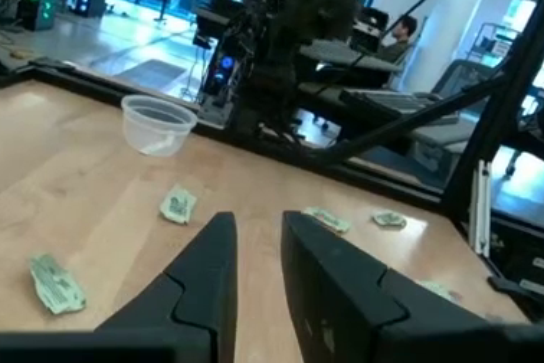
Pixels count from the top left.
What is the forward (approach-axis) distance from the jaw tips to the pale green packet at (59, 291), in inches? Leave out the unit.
7.3
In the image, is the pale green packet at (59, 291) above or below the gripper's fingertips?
below
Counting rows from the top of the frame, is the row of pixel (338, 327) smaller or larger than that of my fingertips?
larger
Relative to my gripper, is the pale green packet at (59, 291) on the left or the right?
left
